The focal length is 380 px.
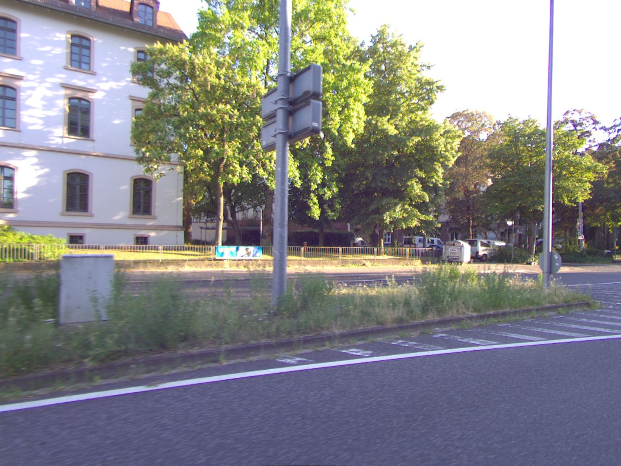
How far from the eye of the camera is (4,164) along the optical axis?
20.4 meters

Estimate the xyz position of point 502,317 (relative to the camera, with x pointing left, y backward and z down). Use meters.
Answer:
(-3.51, -7.01, 1.48)

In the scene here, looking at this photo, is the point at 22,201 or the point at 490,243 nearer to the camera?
the point at 22,201

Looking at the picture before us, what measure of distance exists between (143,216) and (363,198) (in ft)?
46.9

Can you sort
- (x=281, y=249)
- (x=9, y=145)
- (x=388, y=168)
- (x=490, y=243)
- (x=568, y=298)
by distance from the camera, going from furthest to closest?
(x=490, y=243) → (x=388, y=168) → (x=9, y=145) → (x=568, y=298) → (x=281, y=249)

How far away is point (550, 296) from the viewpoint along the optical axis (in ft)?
28.1

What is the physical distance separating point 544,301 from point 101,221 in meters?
22.4

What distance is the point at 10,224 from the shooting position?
2016cm

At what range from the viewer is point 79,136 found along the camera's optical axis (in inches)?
860

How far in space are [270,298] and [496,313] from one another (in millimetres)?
4181

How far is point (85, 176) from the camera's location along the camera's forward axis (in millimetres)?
27399

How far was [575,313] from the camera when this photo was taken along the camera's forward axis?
763cm

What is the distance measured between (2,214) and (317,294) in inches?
848

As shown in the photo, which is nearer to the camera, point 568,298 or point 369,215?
point 568,298

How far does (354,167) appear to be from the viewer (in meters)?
26.6

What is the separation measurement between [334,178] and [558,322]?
21133 mm

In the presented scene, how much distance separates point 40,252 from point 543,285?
63.3 feet

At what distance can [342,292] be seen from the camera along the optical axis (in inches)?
262

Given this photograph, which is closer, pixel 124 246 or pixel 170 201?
pixel 124 246

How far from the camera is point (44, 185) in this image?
2100 cm

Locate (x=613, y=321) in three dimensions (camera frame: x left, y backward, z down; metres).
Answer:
(-5.39, -6.86, 1.51)

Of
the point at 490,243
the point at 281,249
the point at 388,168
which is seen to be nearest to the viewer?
the point at 281,249

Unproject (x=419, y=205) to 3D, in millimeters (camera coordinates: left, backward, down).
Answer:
(-7533, -26455, -1814)
